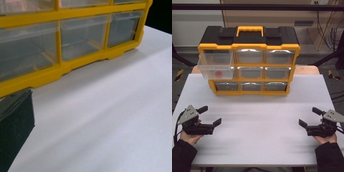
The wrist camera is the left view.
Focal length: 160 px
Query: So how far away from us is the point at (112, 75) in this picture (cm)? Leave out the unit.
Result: 32.7
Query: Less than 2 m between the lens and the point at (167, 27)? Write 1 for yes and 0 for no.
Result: 1
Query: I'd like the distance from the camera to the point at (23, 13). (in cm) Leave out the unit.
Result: 21.3
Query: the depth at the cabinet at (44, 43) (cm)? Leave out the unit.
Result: 25.9
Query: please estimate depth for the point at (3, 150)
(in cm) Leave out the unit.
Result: 6.7
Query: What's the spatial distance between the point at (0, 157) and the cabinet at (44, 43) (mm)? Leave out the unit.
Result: 221
